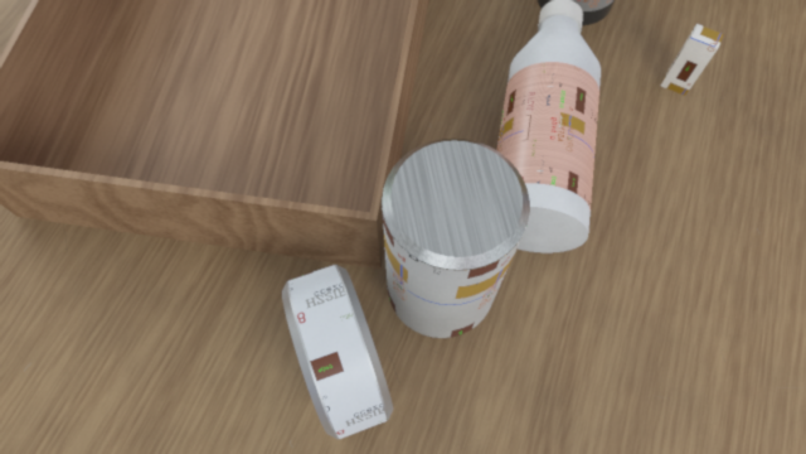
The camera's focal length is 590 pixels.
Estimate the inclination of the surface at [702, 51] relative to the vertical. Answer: about 1°
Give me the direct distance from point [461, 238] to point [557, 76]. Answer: about 6.5 inches
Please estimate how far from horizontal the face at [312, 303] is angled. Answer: about 20°
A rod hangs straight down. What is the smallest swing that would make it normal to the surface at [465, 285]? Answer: about 90°
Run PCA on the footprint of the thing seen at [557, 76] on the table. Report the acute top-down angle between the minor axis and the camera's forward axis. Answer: about 79°
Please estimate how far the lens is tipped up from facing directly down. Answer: about 25°
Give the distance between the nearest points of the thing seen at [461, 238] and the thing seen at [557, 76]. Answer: about 0.3 inches
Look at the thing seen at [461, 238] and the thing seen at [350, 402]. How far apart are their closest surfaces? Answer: about 0.8 inches
